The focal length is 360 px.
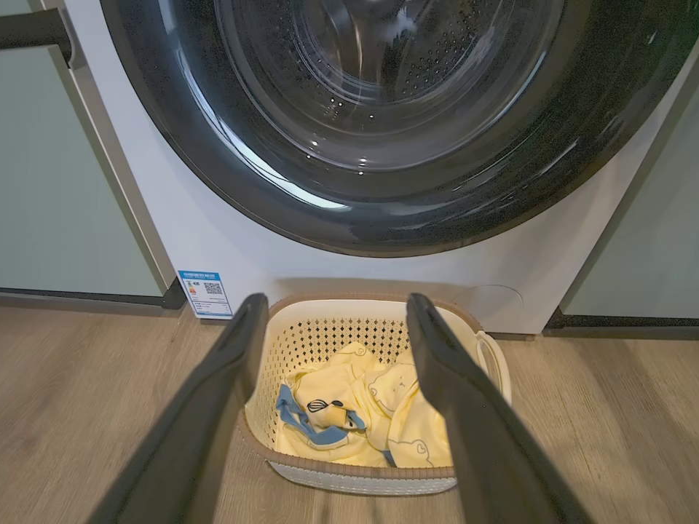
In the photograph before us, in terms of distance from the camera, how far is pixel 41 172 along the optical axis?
439mm

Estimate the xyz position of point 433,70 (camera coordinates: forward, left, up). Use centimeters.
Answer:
(35.8, -8.5, 19.3)

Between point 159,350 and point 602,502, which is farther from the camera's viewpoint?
point 159,350

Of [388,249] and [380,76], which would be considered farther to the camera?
[388,249]

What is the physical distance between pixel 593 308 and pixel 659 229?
6.17 inches

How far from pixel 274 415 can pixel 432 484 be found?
0.713 ft

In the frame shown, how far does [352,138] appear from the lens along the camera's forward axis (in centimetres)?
41.0

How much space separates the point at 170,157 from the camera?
413 millimetres

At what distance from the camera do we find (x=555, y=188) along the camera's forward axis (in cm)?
35.5

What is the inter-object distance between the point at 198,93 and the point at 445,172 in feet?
0.861

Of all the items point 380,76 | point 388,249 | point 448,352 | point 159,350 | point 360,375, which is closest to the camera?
point 448,352

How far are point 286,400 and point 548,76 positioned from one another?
0.464 m

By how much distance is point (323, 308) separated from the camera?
1.719 feet

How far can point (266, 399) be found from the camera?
0.466m

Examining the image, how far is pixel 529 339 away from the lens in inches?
24.72

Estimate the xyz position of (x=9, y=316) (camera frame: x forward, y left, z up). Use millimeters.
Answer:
(706, 709, -114)

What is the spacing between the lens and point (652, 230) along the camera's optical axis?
44.3cm

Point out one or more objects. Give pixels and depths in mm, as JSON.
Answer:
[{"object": "washing machine door", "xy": [429, 219], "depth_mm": 402}, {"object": "blue sticker", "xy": [205, 293], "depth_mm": 589}, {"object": "basket", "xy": [326, 330], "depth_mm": 544}]
